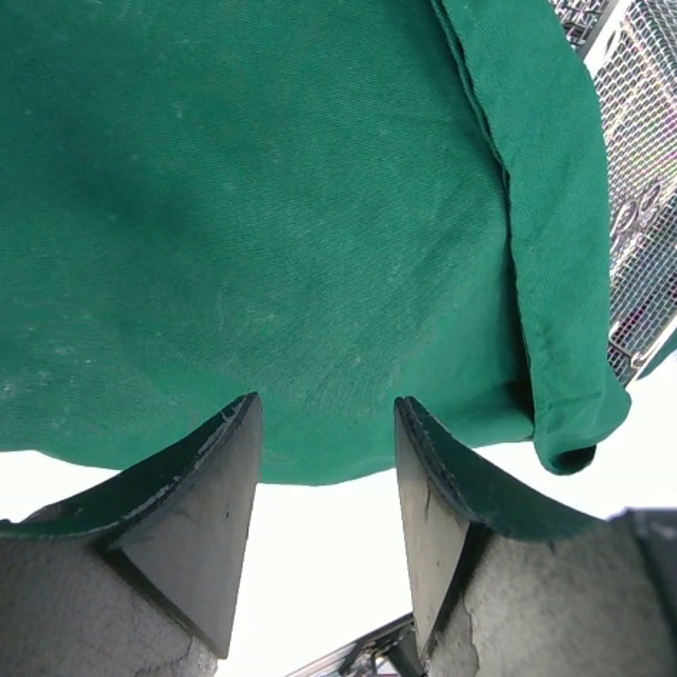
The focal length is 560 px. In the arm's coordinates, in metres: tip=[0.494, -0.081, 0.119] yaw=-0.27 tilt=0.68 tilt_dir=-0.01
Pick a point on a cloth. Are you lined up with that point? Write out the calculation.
Cloth: at (177, 202)
Going straight down, the gripper lands at: (210, 283)
Error right in the image ≈ -0.003 m
Error up in the image ≈ 0.028 m
Image right, in the arm's axes = (cos(yaw), sin(yaw)) = (cos(-0.27), sin(-0.27)) = (0.964, -0.267)
Image up, in the arm's axes = (-sin(yaw), cos(yaw)) = (0.267, 0.964)
Move = error right * image right + error up * image up = -0.003 * (0.964, -0.267) + 0.028 * (0.267, 0.964) = (0.005, 0.028) m
Goal = tip + move = (0.494, -0.081) + (0.005, 0.028) = (0.499, -0.053) m
Distance to move = sqrt(0.005^2 + 0.028^2) = 0.028 m
Lined up (within 0.02 m)? 0.028 >= 0.02, so no
